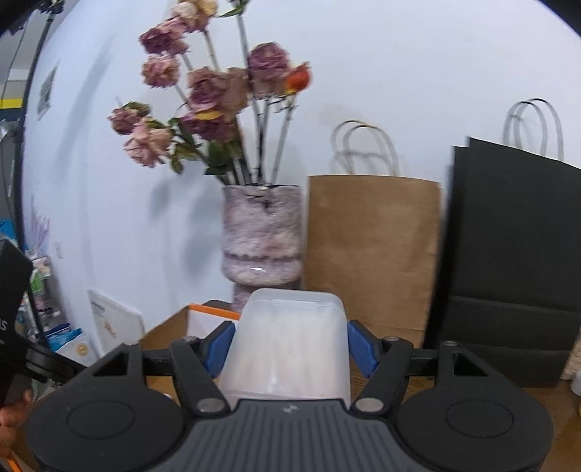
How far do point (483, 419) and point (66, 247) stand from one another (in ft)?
4.84

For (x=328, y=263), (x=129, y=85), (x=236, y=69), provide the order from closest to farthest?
(x=236, y=69)
(x=328, y=263)
(x=129, y=85)

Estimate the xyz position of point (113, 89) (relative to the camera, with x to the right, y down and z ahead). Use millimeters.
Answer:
(-613, -596, 631)

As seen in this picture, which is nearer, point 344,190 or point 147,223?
point 344,190

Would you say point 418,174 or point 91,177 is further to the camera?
point 91,177

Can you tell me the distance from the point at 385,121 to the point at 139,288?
2.585ft

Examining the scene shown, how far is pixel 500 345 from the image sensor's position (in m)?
0.28

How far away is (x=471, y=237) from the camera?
275 millimetres

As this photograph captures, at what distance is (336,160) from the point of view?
0.43 m

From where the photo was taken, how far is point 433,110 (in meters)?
0.34

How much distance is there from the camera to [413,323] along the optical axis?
362 mm

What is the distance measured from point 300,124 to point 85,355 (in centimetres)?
139.3

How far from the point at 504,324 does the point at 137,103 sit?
698 millimetres

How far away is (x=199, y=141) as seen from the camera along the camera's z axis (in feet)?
1.43

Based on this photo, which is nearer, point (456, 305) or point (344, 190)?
point (456, 305)

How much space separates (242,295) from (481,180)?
1.269 feet

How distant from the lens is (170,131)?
1.097 feet

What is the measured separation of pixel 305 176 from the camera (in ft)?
1.50

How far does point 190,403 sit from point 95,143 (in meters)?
1.06

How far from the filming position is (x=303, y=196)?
18.06 inches

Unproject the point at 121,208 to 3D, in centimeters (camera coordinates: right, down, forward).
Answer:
(-52.3, -16.8, 70.3)

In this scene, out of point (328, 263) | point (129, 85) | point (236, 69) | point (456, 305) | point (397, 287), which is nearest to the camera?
point (236, 69)

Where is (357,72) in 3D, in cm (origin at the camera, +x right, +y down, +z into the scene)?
(11.4, -32.9, 37.1)
